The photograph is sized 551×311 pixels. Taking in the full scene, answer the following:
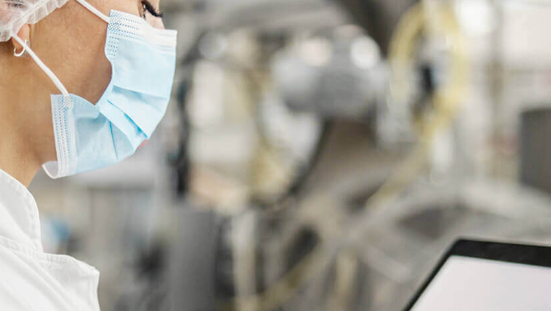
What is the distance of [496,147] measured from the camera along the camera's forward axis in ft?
14.6

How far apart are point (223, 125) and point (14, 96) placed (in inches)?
213

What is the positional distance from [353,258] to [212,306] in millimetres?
951

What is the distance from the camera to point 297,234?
2790 mm

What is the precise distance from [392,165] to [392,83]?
34 cm

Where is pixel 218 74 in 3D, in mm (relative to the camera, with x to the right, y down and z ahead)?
(-396, -559, 6286)

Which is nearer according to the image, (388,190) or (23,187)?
(23,187)

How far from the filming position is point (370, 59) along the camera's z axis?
2682mm

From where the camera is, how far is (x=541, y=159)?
3051 millimetres

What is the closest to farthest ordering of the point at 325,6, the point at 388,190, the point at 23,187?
the point at 23,187 → the point at 388,190 → the point at 325,6

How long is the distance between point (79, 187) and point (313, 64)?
1.90 meters

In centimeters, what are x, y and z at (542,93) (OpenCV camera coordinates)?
(143, -33, 515)

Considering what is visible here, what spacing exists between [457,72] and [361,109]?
0.31 meters

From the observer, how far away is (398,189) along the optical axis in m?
2.69

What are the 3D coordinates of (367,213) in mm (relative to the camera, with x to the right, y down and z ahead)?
(231, 148, 2354)

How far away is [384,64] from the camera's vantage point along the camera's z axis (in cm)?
265

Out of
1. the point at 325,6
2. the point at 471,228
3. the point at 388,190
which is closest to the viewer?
the point at 471,228

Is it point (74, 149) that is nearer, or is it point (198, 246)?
point (74, 149)

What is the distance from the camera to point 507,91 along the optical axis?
16.7ft

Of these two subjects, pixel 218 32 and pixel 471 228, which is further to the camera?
pixel 218 32

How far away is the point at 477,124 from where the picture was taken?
17.2 feet

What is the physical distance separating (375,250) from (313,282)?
426 millimetres

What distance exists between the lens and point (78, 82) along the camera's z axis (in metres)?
0.75
